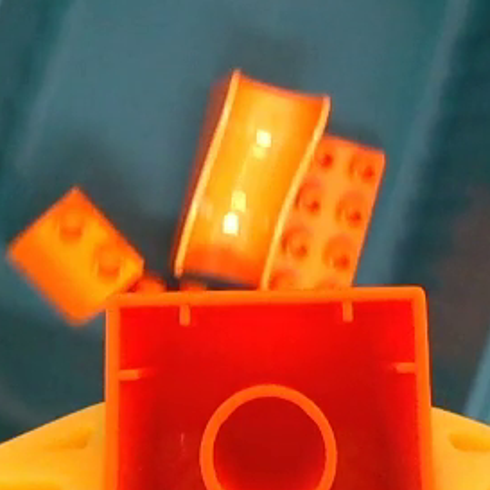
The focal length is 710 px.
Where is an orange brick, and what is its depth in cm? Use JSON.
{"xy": [74, 253], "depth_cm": 20.9}
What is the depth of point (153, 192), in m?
0.242
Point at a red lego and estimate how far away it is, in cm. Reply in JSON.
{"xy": [268, 478], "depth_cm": 7.7}
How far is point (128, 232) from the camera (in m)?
0.240
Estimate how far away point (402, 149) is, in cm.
26.3
